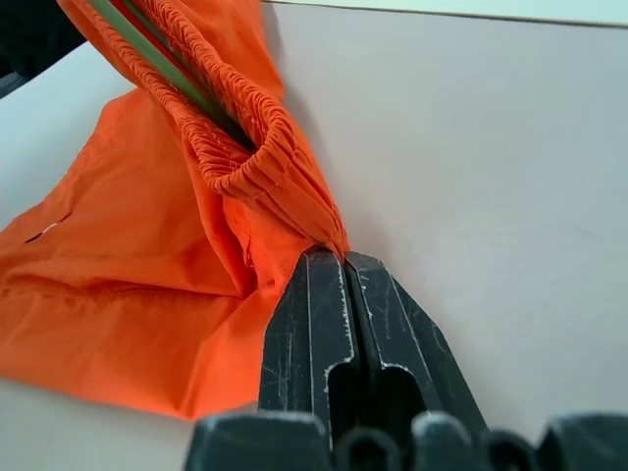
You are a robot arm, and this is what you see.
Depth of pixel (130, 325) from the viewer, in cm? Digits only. 16.8
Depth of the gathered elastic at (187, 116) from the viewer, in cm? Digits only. 9.4
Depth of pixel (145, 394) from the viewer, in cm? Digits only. 14.4
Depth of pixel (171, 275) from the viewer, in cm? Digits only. 16.9
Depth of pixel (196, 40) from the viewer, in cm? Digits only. 10.0
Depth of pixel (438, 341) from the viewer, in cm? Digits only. 6.3
